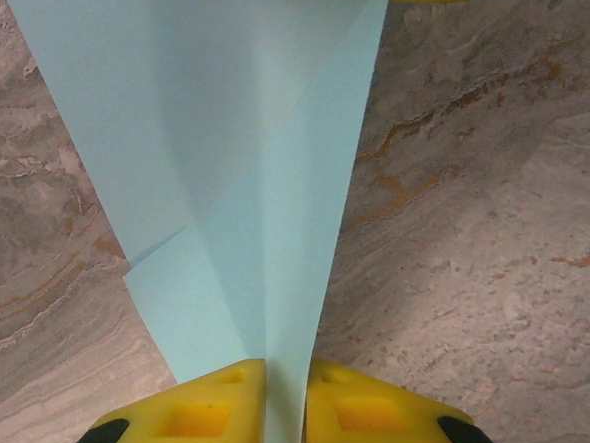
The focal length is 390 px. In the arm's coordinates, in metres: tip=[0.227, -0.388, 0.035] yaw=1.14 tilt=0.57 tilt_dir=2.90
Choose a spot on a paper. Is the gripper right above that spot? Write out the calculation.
Paper: pixel (211, 107)
Where the gripper would land: (280, 380)
Gap right in the image ≈ -0.021 m
Gap up in the image ≈ 0.072 m
Image right, in the arm's axes = (cos(yaw), sin(yaw)) = (cos(1.14), sin(1.14)) = (0.418, 0.909)
Image up, in the arm's axes = (-sin(yaw), cos(yaw)) = (-0.909, 0.418)
Move = gap right × image right + gap up × image up = -0.021 × (0.418, 0.909) + 0.072 × (-0.909, 0.418) = (-0.074, 0.011) m
Goal = tip + move = (0.227, -0.388) + (-0.074, 0.011) = (0.153, -0.377) m
Length of the move = √((-0.074)² + 0.011²) = 0.075 m
Lined up (within 0.02 m)? 0.075 ≥ 0.02, so no
